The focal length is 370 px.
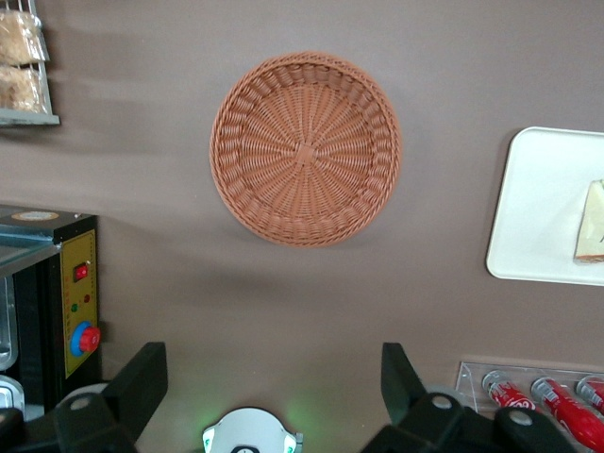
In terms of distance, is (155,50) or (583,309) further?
(583,309)

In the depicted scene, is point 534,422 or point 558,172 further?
point 558,172

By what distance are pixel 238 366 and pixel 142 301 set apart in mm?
217

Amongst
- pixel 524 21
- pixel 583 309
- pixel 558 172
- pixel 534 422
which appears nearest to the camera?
pixel 534 422

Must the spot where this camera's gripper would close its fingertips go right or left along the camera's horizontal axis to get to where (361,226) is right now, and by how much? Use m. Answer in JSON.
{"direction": "right", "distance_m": 0.104}

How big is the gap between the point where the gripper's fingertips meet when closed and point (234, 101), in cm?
46.3

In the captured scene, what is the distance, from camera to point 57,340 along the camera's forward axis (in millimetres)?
551

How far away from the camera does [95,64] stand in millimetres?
573

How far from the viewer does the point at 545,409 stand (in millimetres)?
686

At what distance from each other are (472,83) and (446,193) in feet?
0.59

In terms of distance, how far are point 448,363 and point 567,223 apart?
0.34 m

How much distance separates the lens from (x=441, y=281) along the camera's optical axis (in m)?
0.67

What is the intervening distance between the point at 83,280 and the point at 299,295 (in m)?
0.36

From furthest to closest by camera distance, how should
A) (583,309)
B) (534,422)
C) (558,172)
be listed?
(583,309) → (558,172) → (534,422)

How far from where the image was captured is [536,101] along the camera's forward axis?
0.59 m

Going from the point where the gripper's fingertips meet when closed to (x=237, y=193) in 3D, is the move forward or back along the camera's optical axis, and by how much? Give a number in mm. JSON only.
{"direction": "forward", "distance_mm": 430}

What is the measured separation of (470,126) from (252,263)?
0.44m

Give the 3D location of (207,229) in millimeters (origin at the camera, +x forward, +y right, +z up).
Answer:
(639, -170, 3)

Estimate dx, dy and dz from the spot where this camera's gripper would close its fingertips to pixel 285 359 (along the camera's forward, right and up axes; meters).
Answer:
(0.537, -0.024, -0.192)

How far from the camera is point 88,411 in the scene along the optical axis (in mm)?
101

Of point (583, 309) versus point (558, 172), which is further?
point (583, 309)

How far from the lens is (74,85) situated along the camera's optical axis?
58.0 cm

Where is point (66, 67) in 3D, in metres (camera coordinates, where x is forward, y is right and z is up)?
(0.574, -0.375, 0.259)

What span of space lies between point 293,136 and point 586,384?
28.56 inches

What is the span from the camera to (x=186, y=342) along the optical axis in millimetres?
690

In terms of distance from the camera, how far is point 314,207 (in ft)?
2.03

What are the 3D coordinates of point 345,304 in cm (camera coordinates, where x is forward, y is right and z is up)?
(67.6, 7.6, -13.4)
